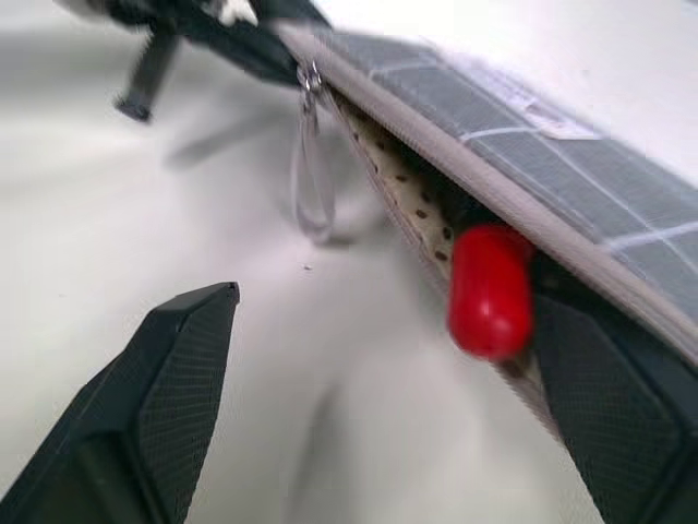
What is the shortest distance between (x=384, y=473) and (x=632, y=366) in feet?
0.294

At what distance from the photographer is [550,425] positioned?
0.086m

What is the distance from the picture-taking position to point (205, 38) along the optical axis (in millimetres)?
167

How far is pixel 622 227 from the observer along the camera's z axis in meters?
0.081

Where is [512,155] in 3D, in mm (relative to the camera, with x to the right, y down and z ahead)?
(35, -22, 89)

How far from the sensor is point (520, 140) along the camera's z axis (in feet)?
0.326

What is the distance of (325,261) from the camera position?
178 mm

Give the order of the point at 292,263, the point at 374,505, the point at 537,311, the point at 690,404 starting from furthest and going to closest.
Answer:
1. the point at 292,263
2. the point at 374,505
3. the point at 537,311
4. the point at 690,404

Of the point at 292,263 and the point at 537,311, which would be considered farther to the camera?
the point at 292,263

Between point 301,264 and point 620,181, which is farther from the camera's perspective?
point 301,264

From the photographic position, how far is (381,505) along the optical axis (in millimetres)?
125

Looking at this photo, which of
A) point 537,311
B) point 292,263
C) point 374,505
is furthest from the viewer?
point 292,263

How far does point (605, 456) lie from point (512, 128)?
74mm

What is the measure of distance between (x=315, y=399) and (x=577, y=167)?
10.2 cm

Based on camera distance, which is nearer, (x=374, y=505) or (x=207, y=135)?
(x=374, y=505)

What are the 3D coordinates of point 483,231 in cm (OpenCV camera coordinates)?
(2.9, -0.6, 8.9)

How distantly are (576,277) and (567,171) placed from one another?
2.6 centimetres

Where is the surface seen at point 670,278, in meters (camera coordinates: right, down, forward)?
(0.055, 0.003, 0.072)

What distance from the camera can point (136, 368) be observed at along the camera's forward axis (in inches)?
2.50

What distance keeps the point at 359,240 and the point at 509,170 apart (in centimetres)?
10.5

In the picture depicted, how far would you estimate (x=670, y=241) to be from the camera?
0.084 meters

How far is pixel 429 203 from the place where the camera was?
0.348ft

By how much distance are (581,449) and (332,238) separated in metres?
0.128
